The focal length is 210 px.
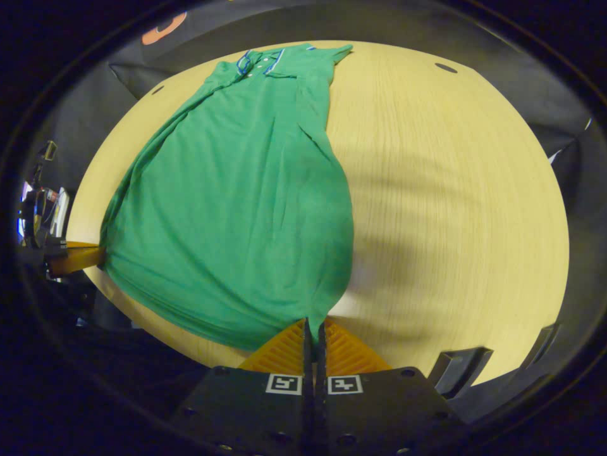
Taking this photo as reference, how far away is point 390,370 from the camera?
60 millimetres

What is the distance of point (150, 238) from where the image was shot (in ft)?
0.566

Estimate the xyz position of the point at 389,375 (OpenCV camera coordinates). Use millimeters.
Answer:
(34, 69, 57)

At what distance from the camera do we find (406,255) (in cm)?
13.3

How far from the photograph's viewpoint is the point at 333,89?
203 millimetres

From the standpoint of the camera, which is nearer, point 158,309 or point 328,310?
point 328,310

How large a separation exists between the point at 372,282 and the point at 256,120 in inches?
8.55

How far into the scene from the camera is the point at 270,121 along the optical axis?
7.50 inches

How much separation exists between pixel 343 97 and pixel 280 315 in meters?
0.266

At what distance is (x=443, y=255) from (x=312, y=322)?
0.375ft

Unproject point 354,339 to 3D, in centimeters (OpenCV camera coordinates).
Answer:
(3.0, 7.7, 10.3)

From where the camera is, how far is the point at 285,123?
18.6 centimetres

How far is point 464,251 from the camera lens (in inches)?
4.87

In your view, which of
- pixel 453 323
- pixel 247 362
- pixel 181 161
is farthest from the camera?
pixel 181 161

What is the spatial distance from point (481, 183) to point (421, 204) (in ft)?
0.271

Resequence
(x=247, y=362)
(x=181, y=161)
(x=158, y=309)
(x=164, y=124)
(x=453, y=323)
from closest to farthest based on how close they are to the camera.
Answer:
(x=247, y=362) → (x=453, y=323) → (x=158, y=309) → (x=181, y=161) → (x=164, y=124)

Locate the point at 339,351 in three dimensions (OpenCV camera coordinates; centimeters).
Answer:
(1.9, 7.7, 9.1)

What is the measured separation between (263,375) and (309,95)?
0.934 feet

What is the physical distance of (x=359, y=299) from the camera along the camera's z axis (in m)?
0.131

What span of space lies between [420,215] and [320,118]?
14.6 centimetres

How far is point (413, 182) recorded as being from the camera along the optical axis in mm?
148

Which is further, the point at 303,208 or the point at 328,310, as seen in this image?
the point at 303,208
